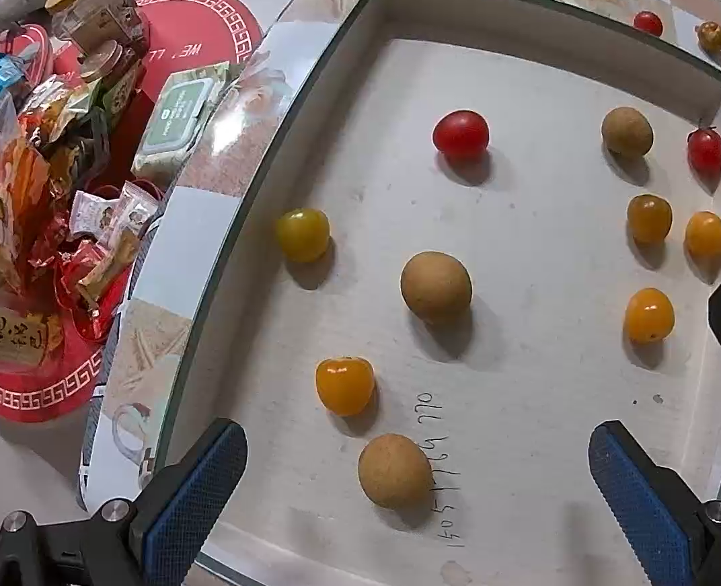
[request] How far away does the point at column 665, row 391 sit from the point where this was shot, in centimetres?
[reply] Depth: 13.7 cm.
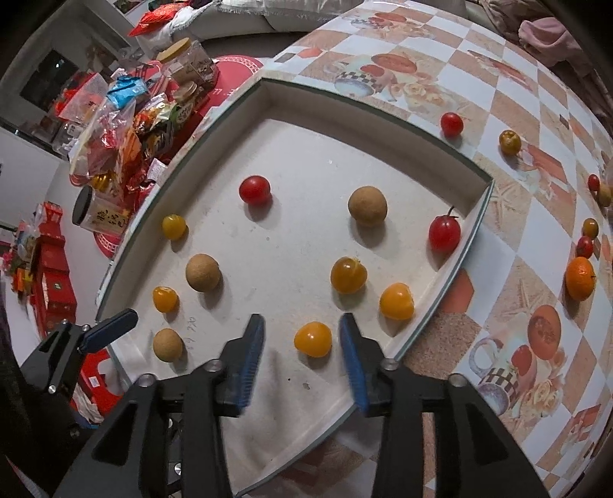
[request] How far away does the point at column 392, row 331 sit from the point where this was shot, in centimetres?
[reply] Depth: 13.6 cm.
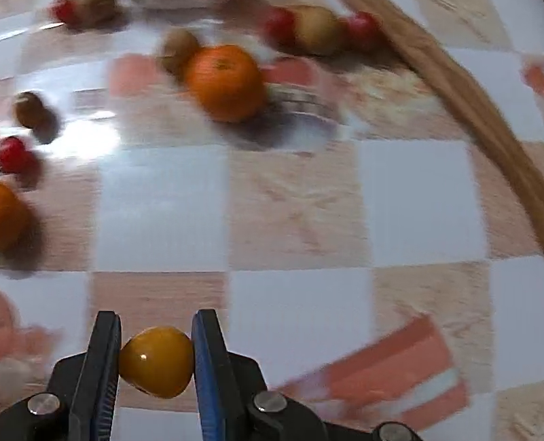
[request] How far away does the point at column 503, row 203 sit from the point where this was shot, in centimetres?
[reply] Depth: 20.0 cm.
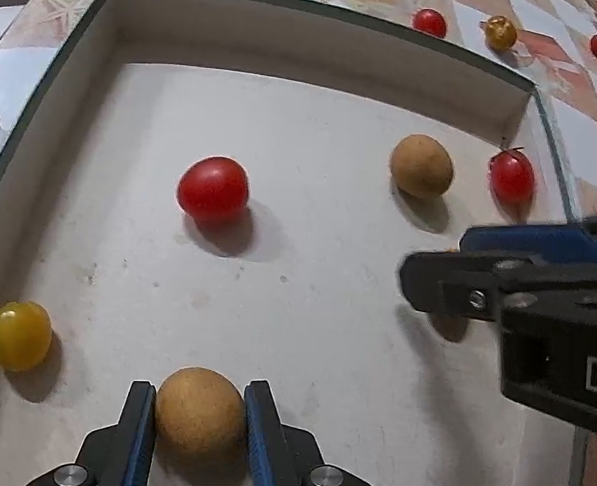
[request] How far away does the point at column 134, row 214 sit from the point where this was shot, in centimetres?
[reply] Depth: 14.6 cm.
